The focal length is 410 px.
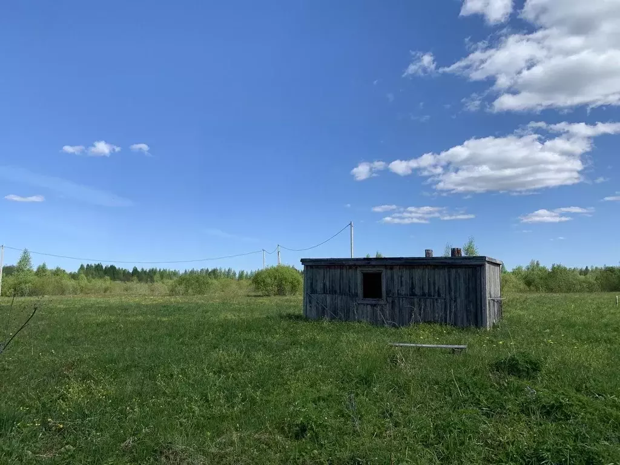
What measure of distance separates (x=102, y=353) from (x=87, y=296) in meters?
45.1

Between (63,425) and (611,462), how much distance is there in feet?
23.7

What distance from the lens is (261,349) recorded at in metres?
11.0

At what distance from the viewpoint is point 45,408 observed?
6.92 m

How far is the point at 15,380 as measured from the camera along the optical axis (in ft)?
28.0

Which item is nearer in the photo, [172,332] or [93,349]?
[93,349]

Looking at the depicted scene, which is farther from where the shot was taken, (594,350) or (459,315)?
(459,315)

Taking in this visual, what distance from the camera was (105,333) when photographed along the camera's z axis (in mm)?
14891

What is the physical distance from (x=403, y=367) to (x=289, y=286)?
42944mm

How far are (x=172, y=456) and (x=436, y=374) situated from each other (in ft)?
15.3

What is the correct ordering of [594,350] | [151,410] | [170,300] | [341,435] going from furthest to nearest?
[170,300]
[594,350]
[151,410]
[341,435]

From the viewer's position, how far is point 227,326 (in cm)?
1548

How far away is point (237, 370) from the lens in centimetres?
887

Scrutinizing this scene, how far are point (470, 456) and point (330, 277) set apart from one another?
1294 cm

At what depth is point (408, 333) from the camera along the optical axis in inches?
524

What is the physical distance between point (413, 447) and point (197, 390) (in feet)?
13.4

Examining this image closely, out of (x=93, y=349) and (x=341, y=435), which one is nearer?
(x=341, y=435)

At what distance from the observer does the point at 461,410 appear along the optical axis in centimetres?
604

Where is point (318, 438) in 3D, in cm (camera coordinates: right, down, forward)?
(12, 279, 559)

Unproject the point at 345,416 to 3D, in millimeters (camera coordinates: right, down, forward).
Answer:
(531, 2765, 6172)

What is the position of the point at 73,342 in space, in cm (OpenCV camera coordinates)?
(-745, 348, 1296)

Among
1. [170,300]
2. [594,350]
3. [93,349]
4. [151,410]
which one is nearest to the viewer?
[151,410]

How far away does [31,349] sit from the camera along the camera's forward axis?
11625 millimetres
